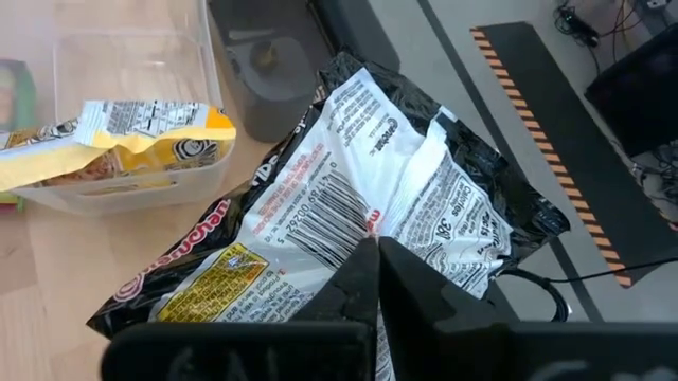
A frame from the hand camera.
Range to the dark packet @ x=350, y=201?
=> Depth: 117 millimeters.
Is the point at x=270, y=52 more than 200 millimeters from where the picture was taken?
=> yes
Camera-to-point at x=286, y=311 range?
=> Roughly 106 millimeters from the viewpoint.
If I'm looking through this camera, how far away is the point at x=546, y=217?
=> Depth: 144 millimeters.
Tell me which of the point at x=208, y=163 and the point at x=464, y=66 sits nearer to the lens.
=> The point at x=208, y=163 is closest.
